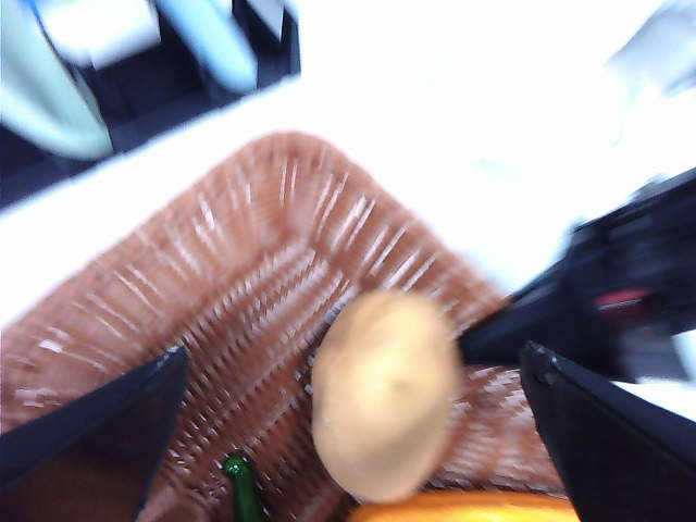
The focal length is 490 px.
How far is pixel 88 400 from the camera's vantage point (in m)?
0.088

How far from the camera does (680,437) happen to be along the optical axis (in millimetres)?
83

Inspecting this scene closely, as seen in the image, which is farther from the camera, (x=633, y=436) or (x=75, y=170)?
(x=75, y=170)

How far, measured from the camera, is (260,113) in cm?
50.7

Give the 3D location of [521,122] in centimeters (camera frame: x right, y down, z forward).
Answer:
(16.8, -14.2, 50.5)

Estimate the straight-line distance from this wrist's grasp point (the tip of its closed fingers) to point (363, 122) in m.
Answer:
0.412

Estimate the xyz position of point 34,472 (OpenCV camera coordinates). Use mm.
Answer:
(-44, 29, 67)

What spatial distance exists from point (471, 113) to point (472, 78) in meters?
0.050

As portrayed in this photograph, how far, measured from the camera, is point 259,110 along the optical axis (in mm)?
508

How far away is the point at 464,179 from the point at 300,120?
6.98 inches

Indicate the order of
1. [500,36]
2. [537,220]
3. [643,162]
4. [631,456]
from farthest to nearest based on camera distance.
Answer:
[500,36] → [643,162] → [537,220] → [631,456]

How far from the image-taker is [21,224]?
1.433ft

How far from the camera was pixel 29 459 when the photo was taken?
0.067 meters

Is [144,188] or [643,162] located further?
[643,162]

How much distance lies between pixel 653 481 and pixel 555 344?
15.0cm

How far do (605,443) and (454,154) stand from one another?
1.411 feet

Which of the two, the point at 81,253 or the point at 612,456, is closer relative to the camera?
the point at 612,456

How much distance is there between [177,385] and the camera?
108 millimetres

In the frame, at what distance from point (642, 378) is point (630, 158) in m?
0.376

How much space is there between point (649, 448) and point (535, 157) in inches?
17.29

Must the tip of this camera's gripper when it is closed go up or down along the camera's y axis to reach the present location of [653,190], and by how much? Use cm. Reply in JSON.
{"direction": "up", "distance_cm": 5.6}

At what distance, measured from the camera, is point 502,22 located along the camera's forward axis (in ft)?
1.829

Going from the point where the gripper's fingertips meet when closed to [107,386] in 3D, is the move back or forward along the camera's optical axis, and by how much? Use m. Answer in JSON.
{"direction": "back", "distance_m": 0.040}

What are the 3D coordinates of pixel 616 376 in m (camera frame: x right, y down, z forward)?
(0.106, 0.047, 0.202)

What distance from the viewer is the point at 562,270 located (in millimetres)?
217

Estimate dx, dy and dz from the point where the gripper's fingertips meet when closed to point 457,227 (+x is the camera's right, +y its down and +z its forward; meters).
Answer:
(0.092, -0.058, 0.316)

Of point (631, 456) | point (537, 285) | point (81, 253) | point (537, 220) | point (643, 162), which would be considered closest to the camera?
point (631, 456)
